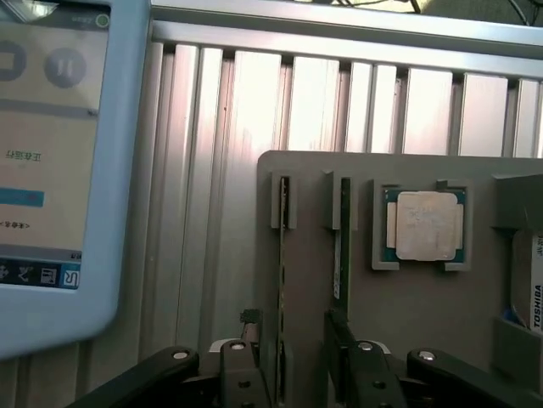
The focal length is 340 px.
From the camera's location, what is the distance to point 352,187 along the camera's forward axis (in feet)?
0.646

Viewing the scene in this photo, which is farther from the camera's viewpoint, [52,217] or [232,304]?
[232,304]

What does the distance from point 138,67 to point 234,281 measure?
14.2 cm

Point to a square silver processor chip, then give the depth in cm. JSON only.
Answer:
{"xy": [424, 224], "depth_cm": 20.7}

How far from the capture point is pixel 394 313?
219mm

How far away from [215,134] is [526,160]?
0.213 meters

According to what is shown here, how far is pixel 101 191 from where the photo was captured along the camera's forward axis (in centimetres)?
18.2

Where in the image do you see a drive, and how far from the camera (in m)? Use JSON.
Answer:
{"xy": [534, 290], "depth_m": 0.197}

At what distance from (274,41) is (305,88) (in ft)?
0.126

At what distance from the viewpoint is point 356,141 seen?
225 millimetres

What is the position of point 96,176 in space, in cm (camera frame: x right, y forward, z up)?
(-9.6, 18.3, 1.8)

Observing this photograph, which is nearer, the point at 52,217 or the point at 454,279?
the point at 52,217

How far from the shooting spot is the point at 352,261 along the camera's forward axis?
0.715 feet

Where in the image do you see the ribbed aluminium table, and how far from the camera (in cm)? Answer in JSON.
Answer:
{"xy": [407, 111], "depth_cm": 22.7}

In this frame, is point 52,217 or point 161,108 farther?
point 161,108

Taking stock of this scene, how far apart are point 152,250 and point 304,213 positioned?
0.336ft

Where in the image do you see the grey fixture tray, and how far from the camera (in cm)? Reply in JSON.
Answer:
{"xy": [407, 297], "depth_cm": 22.0}

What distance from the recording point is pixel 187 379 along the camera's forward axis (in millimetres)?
94

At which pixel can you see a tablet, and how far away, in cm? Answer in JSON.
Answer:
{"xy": [51, 153], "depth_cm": 18.6}

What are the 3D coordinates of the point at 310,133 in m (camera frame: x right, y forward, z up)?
(0.026, 0.224, 0.050)

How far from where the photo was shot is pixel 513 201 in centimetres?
20.7

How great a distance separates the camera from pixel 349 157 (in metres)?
0.219
